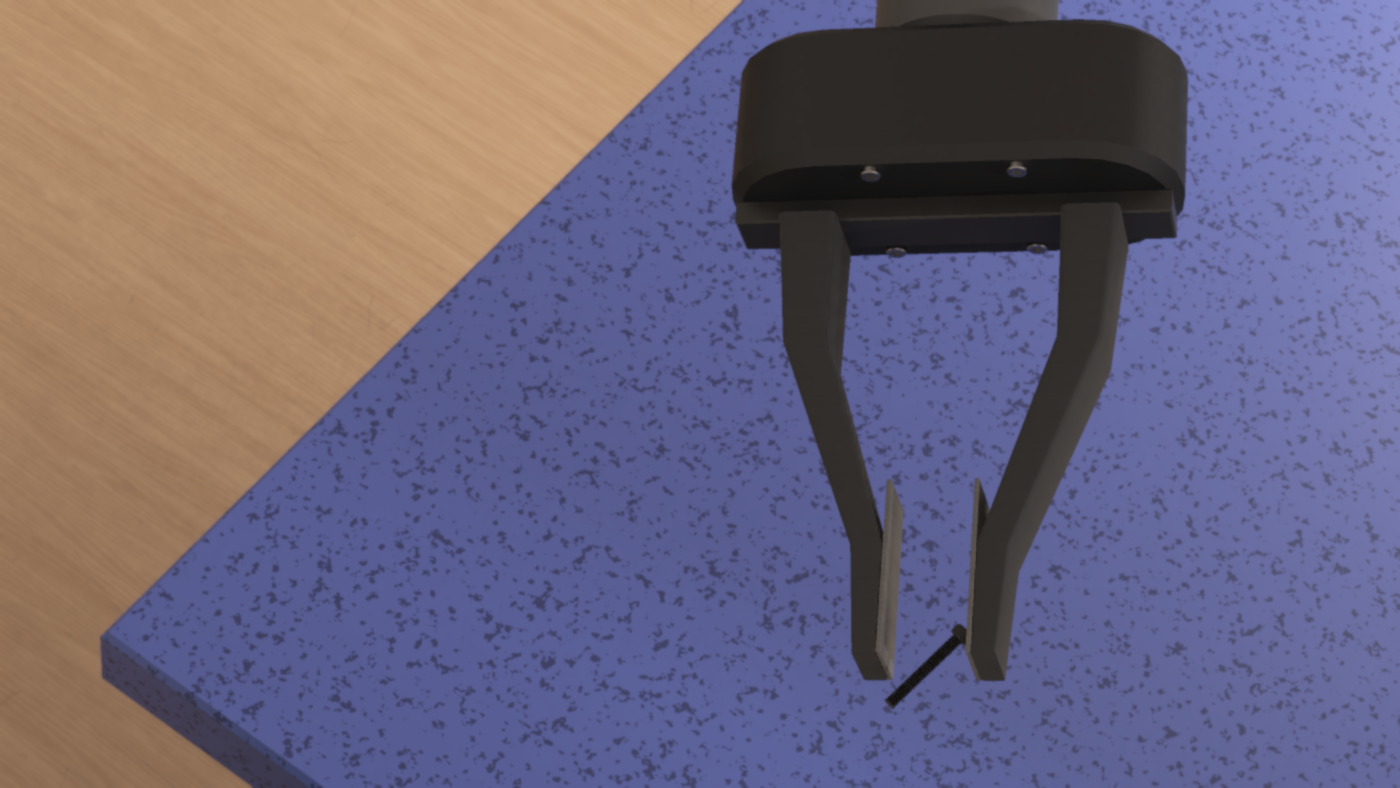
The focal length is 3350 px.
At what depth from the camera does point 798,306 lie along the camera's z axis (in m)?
0.771

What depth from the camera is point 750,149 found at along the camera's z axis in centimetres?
78.3

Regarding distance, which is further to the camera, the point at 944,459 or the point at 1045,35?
the point at 944,459

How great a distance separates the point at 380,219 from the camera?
218.6 cm

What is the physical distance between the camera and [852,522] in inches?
29.39

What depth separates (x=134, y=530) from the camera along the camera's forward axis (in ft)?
6.652

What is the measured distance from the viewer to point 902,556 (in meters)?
1.102

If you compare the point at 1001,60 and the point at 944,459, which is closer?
the point at 1001,60

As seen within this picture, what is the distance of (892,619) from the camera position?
0.747 meters

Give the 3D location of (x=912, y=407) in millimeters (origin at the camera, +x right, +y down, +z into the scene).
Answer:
(72, 5, 1137)

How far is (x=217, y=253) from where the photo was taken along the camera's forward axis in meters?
2.154

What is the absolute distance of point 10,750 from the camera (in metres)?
1.933

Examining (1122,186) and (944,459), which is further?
(944,459)

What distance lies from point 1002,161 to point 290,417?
1366mm

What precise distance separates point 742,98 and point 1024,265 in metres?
0.396

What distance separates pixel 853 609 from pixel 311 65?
5.143 ft

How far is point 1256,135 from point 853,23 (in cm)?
15.3

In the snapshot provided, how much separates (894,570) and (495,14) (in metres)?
1.588

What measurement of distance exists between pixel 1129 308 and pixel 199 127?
1.153m

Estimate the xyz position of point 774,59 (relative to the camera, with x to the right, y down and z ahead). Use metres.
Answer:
(0.018, -0.079, 0.788)

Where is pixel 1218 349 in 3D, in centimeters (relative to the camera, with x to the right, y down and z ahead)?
(18.1, -1.6, 116.8)
